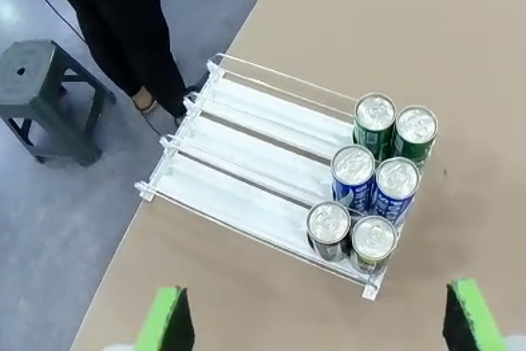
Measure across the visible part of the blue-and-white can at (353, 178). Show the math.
Actual span ~ 4.7 cm
Edges: (332, 176), (372, 180)
Span in the image = sqrt((372 - 332)**2 + (180 - 176)**2) = 40 px
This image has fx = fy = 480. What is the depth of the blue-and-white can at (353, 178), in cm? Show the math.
Depth = focal length * actual span / span in the image = 480 * 4.7 / 40 = 56.4 cm
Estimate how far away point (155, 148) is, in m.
1.738
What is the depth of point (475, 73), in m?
0.773
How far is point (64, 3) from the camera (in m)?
2.115
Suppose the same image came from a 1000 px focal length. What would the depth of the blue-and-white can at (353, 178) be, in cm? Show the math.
Depth = focal length * actual span / span in the image = 1000 * 4.7 / 40 = 117.5 cm
